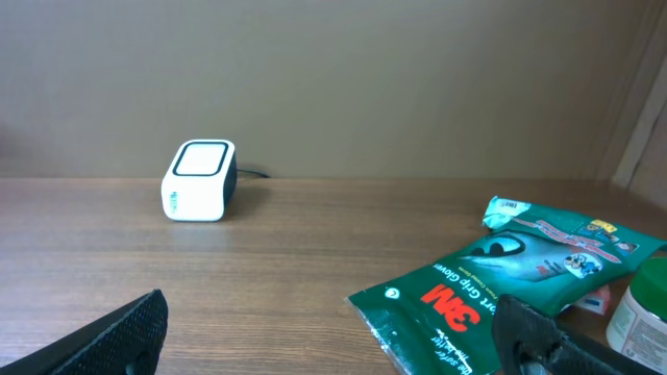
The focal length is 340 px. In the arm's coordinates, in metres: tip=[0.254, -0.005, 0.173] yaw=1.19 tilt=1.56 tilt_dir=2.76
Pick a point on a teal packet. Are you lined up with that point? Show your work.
Teal packet: pixel (552, 253)
Spot straight below the gripper: below the image
Error right in the image: about 0.233 m
Error up in the image: about 0.216 m
Image right, in the arm's axes = (cos(yaw), sin(yaw)) = (cos(1.19), sin(1.19)) = (0.372, 0.928)
Image up, in the arm's axes = (-sin(yaw), cos(yaw)) = (-0.928, 0.372)
Move = error right * image right + error up * image up = 0.233 * (0.372, 0.928) + 0.216 * (-0.928, 0.372) = (-0.114, 0.297) m
New position = tip + move = (0.254, -0.005) + (-0.114, 0.297) = (0.140, 0.292) m
Distance to move = sqrt((-0.114)^2 + 0.297^2) = 0.318 m
Lined up (within 0.02 m)? 0.318 >= 0.02, so no
